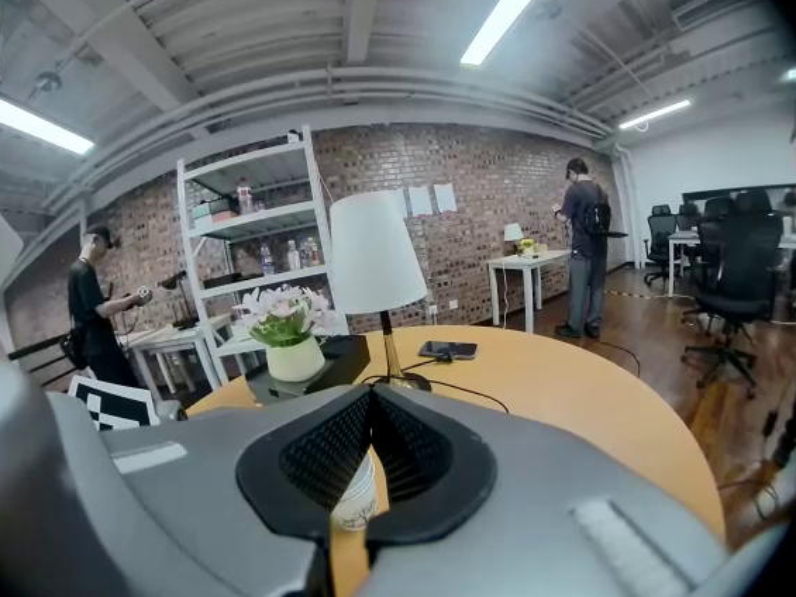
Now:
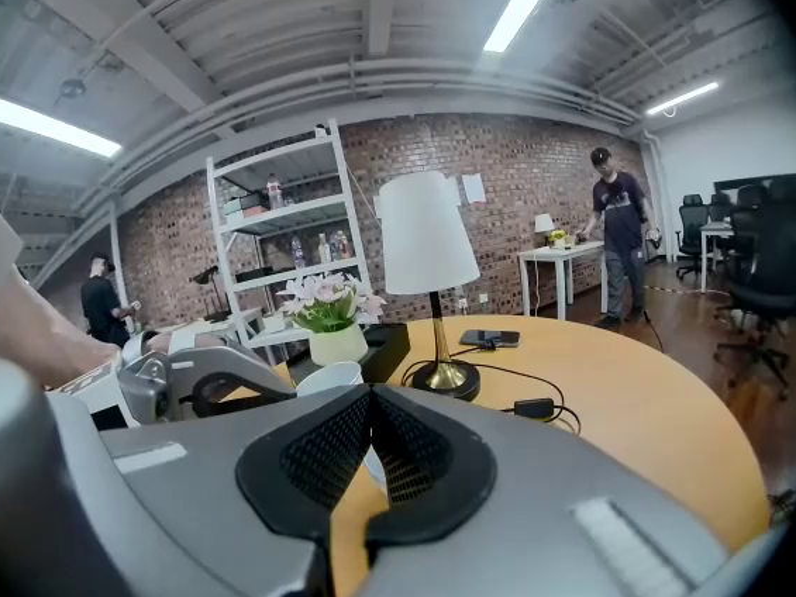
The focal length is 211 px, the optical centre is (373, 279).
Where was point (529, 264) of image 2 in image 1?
[497, 271]
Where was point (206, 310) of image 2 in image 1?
[174, 316]
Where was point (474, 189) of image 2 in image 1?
[445, 198]
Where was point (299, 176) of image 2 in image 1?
[271, 181]
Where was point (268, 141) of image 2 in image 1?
[242, 144]
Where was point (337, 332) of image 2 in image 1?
[293, 347]
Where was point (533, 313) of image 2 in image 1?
[502, 318]
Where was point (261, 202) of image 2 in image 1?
[230, 206]
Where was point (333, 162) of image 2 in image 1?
[304, 169]
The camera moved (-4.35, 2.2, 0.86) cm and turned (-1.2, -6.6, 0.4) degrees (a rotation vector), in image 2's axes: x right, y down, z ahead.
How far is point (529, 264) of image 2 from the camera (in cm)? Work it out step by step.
Same point in image 1: (497, 271)
Lens distortion: too large to triangulate
Estimated depth ≈ 197.8 cm
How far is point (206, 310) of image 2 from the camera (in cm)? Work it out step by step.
Same point in image 1: (174, 316)
Lens distortion: too large to triangulate
Estimated depth ≈ 188.0 cm
